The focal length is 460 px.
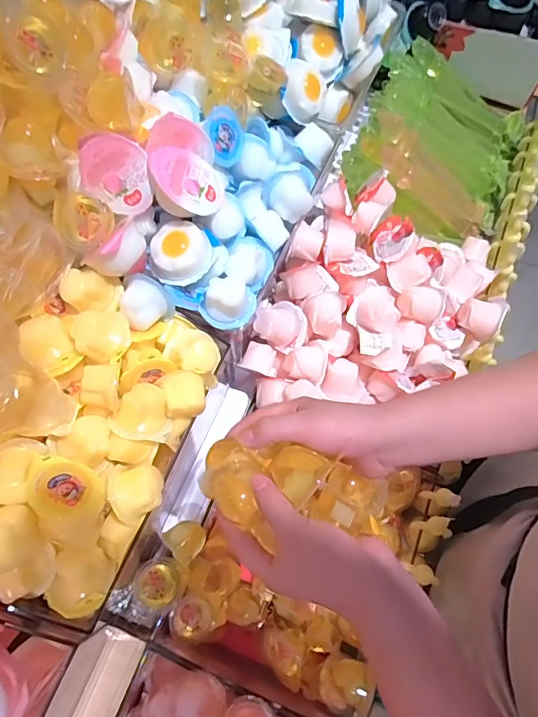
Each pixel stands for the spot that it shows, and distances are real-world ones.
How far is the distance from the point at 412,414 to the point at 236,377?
302mm

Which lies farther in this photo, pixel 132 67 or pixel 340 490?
pixel 132 67

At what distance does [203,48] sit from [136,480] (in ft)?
1.54

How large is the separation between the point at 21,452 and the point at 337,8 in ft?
2.00

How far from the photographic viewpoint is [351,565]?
33.2 cm

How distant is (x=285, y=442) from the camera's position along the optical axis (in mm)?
388

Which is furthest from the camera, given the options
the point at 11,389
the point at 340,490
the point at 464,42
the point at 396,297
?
the point at 464,42

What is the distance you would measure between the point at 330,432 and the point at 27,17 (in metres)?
0.45

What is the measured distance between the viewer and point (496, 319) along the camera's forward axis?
571 millimetres

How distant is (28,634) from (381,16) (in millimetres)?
822

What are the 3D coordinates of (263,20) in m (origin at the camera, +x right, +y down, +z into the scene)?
(-0.007, -0.421, 0.578)

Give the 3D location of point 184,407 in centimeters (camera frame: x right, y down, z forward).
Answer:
(-8.3, 4.8, 45.4)

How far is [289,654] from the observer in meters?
0.54

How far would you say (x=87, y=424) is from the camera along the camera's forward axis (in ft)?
1.40

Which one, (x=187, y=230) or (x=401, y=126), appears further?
(x=401, y=126)

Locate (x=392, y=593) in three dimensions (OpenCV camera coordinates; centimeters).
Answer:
(8.6, 16.4, 32.4)

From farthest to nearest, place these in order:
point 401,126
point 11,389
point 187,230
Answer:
point 401,126 > point 187,230 > point 11,389

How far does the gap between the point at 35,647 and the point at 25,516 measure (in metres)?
0.11

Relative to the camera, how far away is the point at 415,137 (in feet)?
2.17

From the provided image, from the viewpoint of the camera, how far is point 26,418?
37.2 cm

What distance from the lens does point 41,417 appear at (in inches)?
15.10

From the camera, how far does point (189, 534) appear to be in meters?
0.53

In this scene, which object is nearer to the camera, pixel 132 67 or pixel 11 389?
pixel 11 389
